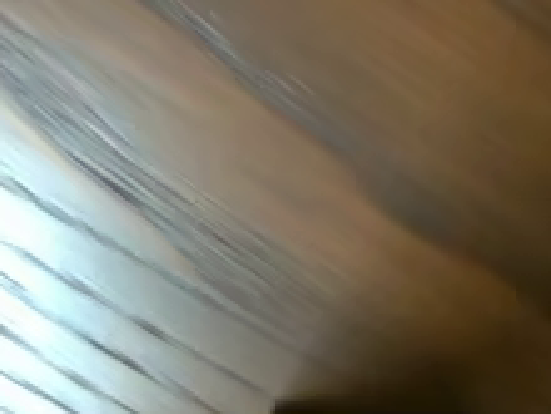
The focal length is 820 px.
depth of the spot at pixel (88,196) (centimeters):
10.1
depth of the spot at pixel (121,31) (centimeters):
9.6
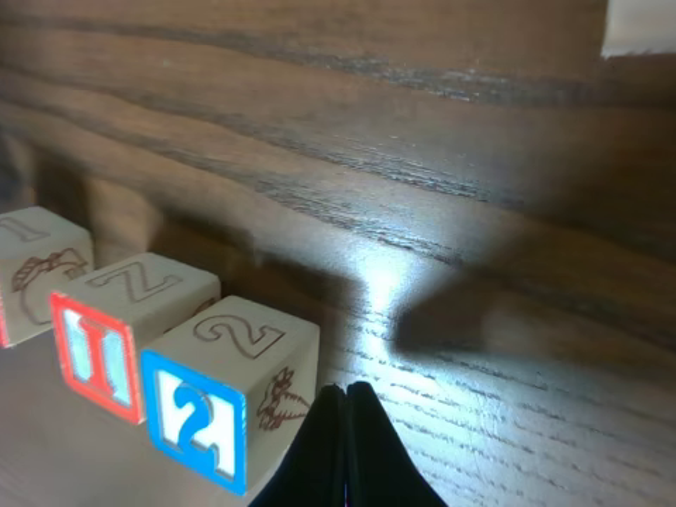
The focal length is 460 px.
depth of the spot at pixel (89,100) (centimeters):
12.4
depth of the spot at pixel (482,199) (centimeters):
8.3
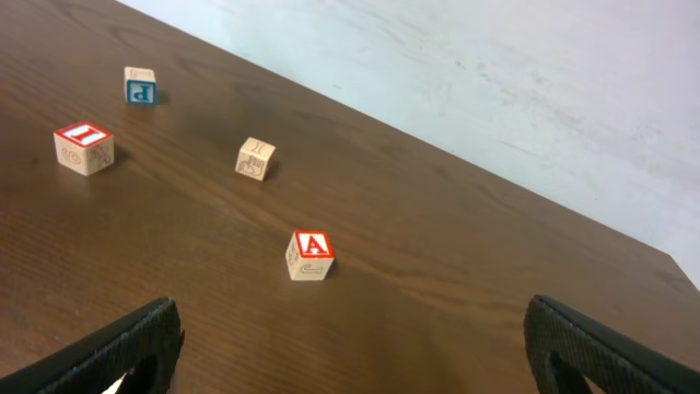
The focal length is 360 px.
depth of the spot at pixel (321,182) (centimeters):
41.6
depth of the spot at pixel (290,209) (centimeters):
36.1
